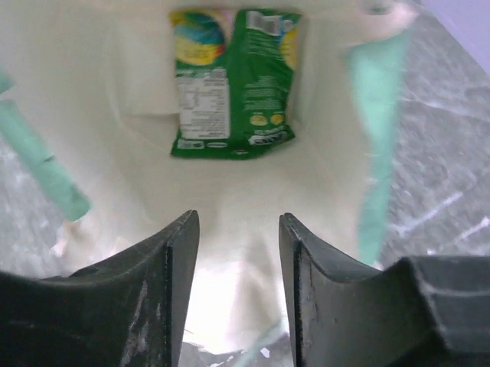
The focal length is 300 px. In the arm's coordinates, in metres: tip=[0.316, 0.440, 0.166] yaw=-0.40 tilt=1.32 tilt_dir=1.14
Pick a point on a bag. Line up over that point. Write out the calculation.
Bag: at (108, 134)
Spot straight below the gripper: (232, 266)
Error right in the picture ≈ -0.143 m
Error up in the picture ≈ 0.143 m
Picture right, in the arm's axes = (cos(yaw), sin(yaw)) = (cos(-0.40), sin(-0.40)) = (0.921, -0.389)
Picture up, in the arm's axes = (-sin(yaw), cos(yaw)) = (0.389, 0.921)
Move = error right × picture right + error up × picture up = -0.143 × (0.921, -0.389) + 0.143 × (0.389, 0.921) = (-0.076, 0.187) m
Goal = tip + move = (0.316, 0.440) + (-0.076, 0.187) = (0.240, 0.627) m
Length of the move = √((-0.076)² + 0.187²) = 0.202 m
Lined up already (within 0.02 m)? 0.202 ≥ 0.02, so no
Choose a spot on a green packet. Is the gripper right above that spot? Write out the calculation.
Green packet: at (235, 55)
Spot straight below the gripper: (232, 266)
Error right in the picture ≈ -0.005 m
Error up in the picture ≈ 0.195 m
Picture right, in the arm's axes = (cos(yaw), sin(yaw)) = (cos(-0.40), sin(-0.40)) = (0.921, -0.389)
Picture up, in the arm's axes = (-sin(yaw), cos(yaw)) = (0.389, 0.921)
Move = error right × picture right + error up × picture up = -0.005 × (0.921, -0.389) + 0.195 × (0.389, 0.921) = (0.071, 0.182) m
Goal = tip + move = (0.316, 0.440) + (0.071, 0.182) = (0.387, 0.622) m
Length of the move = √(0.071² + 0.182²) = 0.195 m
Lined up (within 0.02 m)? 0.195 ≥ 0.02, so no
